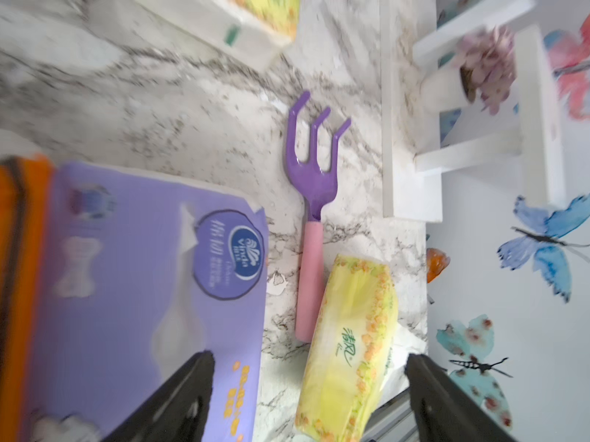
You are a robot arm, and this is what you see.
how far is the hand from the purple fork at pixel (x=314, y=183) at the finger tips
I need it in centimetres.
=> The fingertips are 18.1cm from the purple fork at pixel (x=314, y=183).
